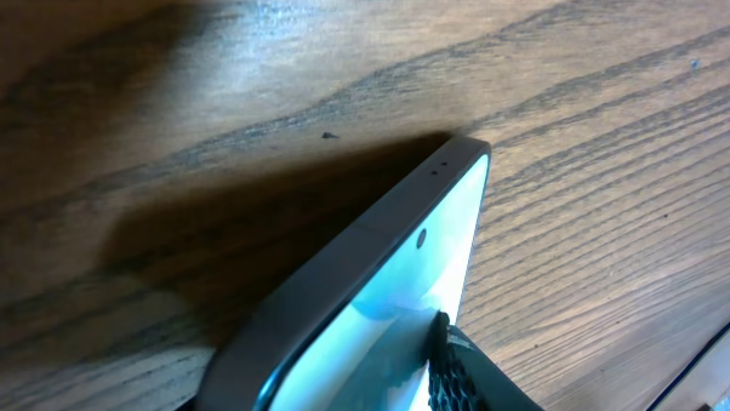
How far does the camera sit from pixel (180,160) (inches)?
2.7
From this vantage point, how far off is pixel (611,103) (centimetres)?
11.2
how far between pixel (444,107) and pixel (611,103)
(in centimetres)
6.0
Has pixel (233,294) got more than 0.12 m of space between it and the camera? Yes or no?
no
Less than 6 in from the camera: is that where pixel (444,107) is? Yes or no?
yes
